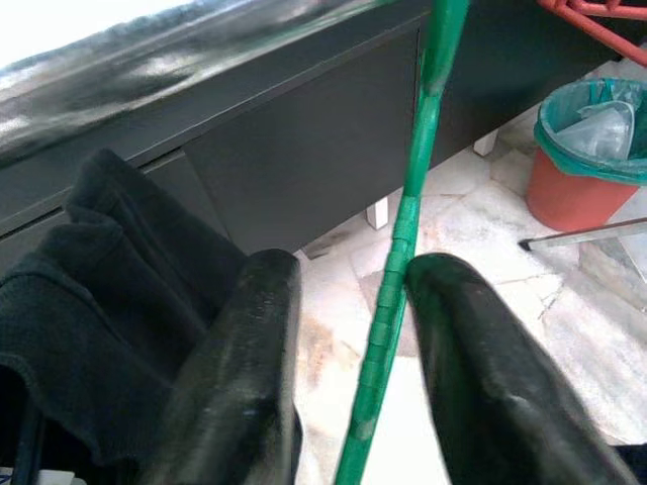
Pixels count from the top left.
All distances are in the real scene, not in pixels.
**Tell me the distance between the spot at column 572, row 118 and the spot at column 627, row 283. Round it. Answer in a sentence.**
My estimate is 36 cm.

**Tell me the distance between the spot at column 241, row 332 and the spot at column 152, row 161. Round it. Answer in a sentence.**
My estimate is 44 cm.

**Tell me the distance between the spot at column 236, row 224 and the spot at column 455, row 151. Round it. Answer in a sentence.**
My estimate is 48 cm.

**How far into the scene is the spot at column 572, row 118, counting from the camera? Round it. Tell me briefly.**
88 cm from the camera.

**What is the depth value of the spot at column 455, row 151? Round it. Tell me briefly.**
82 cm or so.

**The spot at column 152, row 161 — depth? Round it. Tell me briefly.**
45 cm, roughly.

